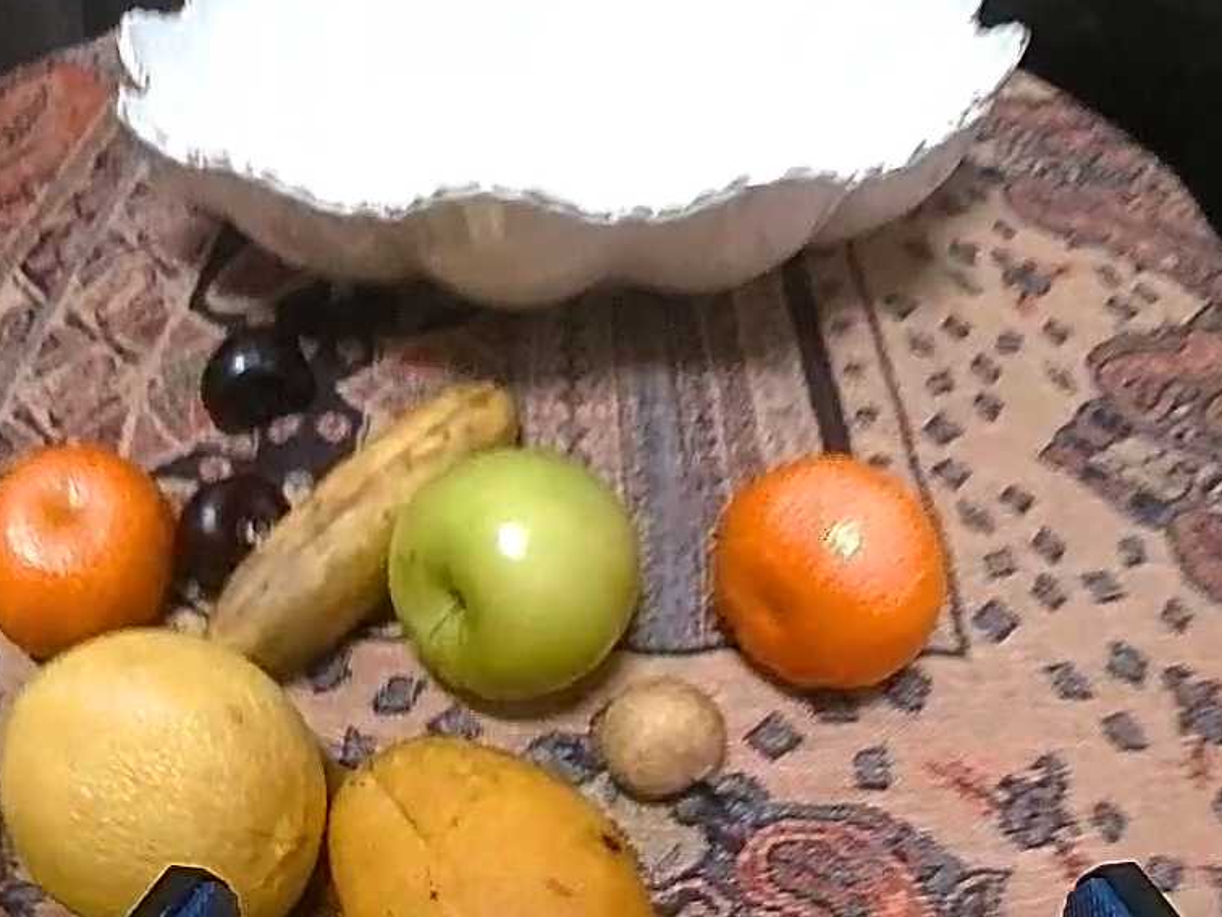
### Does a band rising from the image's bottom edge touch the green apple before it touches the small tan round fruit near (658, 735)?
No.

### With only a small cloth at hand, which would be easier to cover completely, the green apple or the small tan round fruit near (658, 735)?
The small tan round fruit.

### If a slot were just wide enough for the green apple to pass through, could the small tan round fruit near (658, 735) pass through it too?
Yes.

